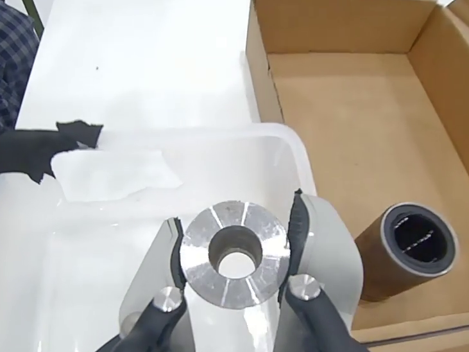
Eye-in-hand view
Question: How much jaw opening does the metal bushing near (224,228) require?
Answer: Looks like 3.8 centimeters.

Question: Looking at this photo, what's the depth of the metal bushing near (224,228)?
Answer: Roughly 11.2 centimeters from the viewpoint.

